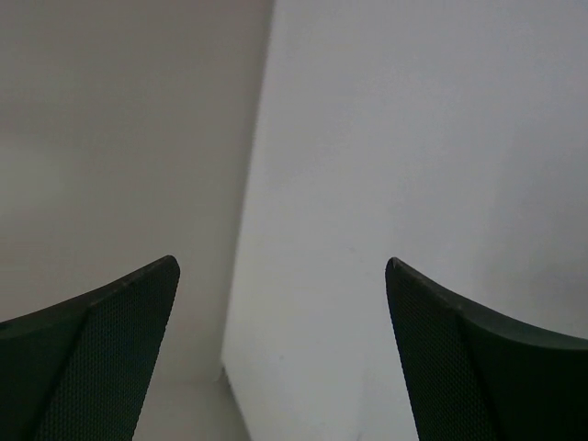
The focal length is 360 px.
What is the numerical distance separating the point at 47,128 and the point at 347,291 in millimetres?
542

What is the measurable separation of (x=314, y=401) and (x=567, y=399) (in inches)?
13.17

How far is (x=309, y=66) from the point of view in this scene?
0.456m

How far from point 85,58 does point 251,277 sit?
43.8cm

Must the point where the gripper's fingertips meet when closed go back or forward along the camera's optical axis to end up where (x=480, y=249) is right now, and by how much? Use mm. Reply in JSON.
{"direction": "forward", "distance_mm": 52}

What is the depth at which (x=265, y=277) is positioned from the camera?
530 mm

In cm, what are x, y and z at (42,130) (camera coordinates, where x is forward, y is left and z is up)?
(56.2, 39.5, 14.8)

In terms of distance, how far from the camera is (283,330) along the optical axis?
1.454ft

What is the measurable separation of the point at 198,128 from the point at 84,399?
2.047 ft

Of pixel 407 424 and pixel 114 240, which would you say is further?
pixel 114 240

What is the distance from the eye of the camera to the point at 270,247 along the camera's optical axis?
521mm

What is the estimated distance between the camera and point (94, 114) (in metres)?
0.586

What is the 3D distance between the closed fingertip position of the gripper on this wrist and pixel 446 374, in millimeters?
76

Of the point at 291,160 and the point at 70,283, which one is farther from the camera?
the point at 70,283

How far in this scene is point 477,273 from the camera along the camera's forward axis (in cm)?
20.2

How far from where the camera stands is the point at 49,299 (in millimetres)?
606

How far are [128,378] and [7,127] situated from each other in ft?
2.012

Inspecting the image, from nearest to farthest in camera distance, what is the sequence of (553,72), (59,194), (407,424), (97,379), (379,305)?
1. (97,379)
2. (553,72)
3. (407,424)
4. (379,305)
5. (59,194)

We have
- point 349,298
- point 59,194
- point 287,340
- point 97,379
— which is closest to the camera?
point 97,379

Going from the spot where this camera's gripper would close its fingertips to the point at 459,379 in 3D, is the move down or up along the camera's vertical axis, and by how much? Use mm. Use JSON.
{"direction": "down", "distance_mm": 20}

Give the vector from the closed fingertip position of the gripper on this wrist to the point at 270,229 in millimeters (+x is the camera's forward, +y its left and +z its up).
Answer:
(380, 28, 9)

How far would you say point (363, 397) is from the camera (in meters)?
0.284

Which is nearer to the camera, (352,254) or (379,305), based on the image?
(379,305)

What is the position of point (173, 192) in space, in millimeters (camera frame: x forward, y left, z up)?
(658, 221, 57)

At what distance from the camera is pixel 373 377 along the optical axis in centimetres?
27.5

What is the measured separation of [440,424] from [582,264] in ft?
0.360

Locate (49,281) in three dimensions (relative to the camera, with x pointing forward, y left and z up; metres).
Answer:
(0.601, 0.412, -0.097)
